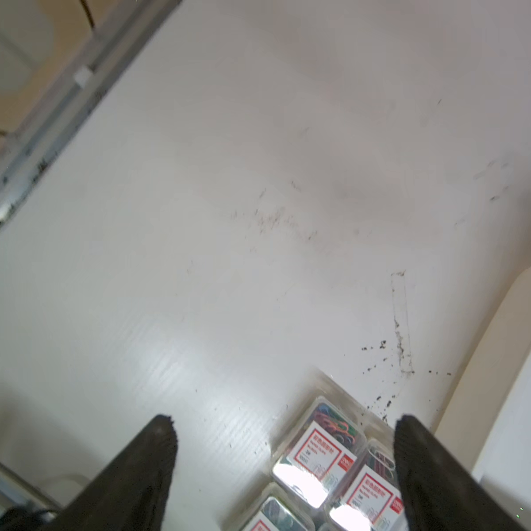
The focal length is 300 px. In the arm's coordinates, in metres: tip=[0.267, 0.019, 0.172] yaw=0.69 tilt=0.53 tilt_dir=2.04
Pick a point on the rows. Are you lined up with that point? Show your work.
Rows: pixel (322, 448)
Where the gripper would land: (262, 335)
Error right in the image ≈ 0.046 m
Error up in the image ≈ -0.079 m
Image right, in the arm's axes = (cos(yaw), sin(yaw)) = (cos(0.69), sin(0.69)) = (0.771, 0.637)
Image up, in the arm's axes = (-sin(yaw), cos(yaw)) = (-0.637, 0.771)
Move = error right * image right + error up * image up = 0.046 * (0.771, 0.637) + (-0.079) * (-0.637, 0.771) = (0.086, -0.032) m
New position = tip + move = (0.267, 0.019) + (0.086, -0.032) = (0.353, -0.013) m
Distance to move = sqrt(0.086^2 + (-0.032)^2) = 0.092 m
Lined up (within 0.02 m)? 0.092 >= 0.02, so no
